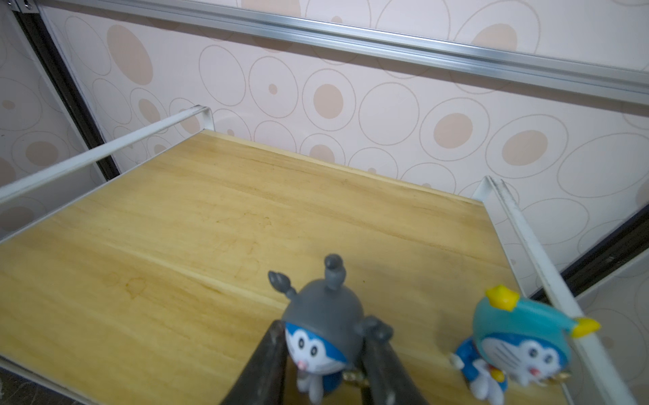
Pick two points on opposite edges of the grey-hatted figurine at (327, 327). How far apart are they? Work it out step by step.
Actual size: about 3.1 cm
Endpoints: (286, 339), (372, 315)
Apparent size = sqrt((372 - 286)^2 + (339 - 315)^2) = 89 px
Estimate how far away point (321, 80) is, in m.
0.403
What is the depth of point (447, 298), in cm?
12.9
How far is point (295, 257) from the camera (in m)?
0.137
